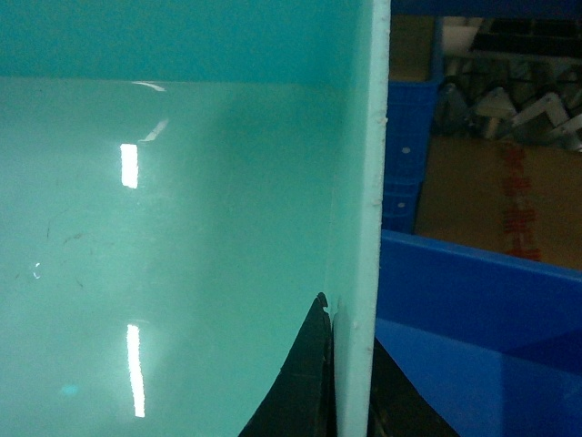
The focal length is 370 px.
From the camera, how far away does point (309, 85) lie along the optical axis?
0.18m

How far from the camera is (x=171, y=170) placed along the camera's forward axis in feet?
0.59

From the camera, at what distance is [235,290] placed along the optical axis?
0.541 ft

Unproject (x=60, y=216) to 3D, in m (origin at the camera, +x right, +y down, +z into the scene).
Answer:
(-0.119, -0.005, 0.183)

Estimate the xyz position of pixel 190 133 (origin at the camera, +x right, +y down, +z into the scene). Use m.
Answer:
(-0.054, -0.047, 0.184)

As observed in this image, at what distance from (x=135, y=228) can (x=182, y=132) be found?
0.05 meters

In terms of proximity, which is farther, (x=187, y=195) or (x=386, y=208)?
(x=386, y=208)

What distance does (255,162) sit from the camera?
17.7 cm

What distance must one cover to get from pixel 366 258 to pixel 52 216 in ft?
0.58

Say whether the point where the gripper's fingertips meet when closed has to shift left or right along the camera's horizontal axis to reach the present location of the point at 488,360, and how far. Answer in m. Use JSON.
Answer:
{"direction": "right", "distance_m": 0.276}

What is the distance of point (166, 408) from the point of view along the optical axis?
0.15 meters

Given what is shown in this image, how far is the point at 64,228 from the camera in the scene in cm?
18.2

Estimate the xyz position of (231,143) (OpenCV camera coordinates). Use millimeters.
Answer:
(-33, -41, 181)

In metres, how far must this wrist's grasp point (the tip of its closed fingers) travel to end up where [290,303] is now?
0.06

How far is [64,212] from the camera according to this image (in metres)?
0.18

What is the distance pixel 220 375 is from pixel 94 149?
131mm

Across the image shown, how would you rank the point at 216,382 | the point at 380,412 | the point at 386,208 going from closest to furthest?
the point at 380,412 < the point at 216,382 < the point at 386,208

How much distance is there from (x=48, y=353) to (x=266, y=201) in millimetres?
123

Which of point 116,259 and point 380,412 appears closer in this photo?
point 380,412

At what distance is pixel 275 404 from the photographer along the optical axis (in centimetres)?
6.5

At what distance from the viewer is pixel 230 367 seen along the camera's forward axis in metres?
0.16

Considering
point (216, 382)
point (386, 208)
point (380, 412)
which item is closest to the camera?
point (380, 412)

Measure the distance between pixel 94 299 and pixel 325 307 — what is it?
0.13m

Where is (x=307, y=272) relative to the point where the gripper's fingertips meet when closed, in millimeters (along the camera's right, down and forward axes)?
(-4, -3, 61)

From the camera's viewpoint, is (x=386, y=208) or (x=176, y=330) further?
(x=386, y=208)

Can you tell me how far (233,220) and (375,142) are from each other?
113 millimetres

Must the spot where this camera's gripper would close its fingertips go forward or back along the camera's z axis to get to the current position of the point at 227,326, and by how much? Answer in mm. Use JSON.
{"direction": "forward", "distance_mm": 60}
